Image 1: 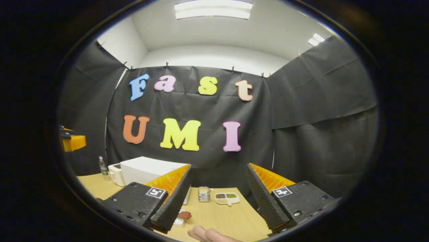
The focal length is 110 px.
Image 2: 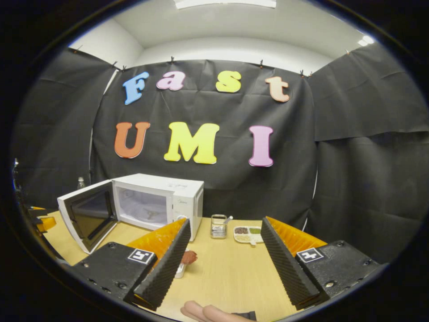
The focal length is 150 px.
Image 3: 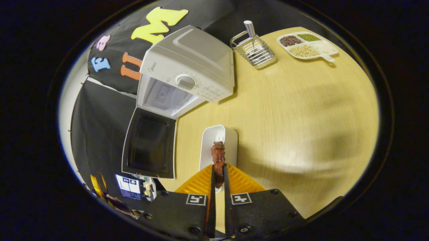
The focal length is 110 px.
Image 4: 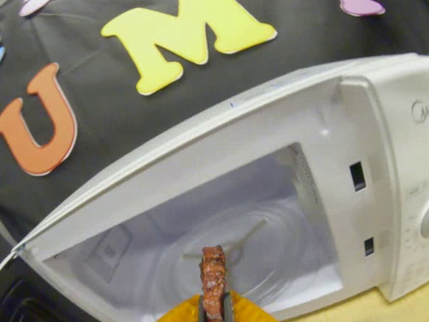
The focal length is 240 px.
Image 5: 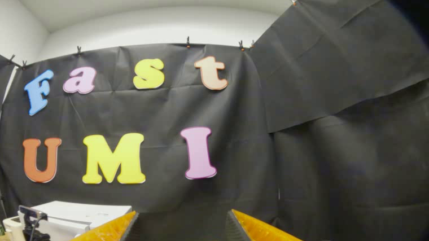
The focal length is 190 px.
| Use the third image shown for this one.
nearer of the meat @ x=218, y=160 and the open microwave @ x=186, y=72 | the meat |
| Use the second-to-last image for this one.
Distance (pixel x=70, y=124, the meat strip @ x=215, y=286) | 573 millimetres |
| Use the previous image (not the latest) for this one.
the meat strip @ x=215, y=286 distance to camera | 125 millimetres |
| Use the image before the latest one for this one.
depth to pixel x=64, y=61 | 474 millimetres |
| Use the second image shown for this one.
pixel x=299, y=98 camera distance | 927 millimetres |
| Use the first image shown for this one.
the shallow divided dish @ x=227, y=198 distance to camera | 588 millimetres |
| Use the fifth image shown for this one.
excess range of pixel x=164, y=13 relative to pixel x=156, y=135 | 647 millimetres |
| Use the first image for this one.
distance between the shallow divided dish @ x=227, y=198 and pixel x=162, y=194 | 756 millimetres |
